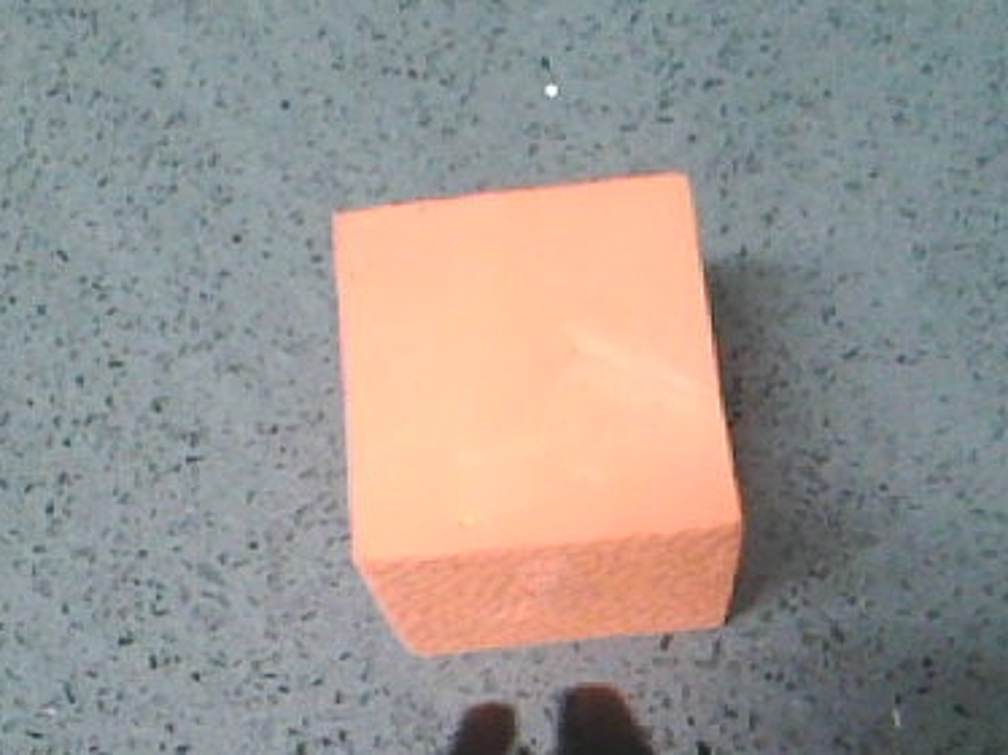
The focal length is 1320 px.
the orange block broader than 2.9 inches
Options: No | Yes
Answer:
No
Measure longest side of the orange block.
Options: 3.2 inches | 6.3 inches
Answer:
3.2 inches
